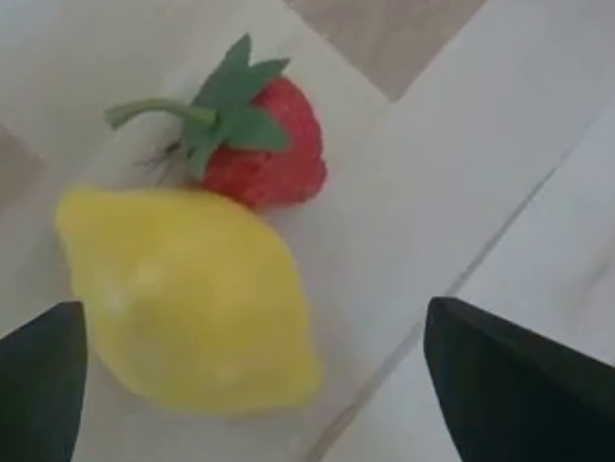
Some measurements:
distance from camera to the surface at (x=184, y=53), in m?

0.162 metres

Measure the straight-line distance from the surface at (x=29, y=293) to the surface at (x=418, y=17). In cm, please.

12.5 centimetres

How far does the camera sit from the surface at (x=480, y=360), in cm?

9.4 centimetres

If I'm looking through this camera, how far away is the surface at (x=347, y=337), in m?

0.166 metres

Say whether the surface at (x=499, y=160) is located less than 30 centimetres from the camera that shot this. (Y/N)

Y

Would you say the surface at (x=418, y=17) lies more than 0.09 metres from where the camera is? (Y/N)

Y

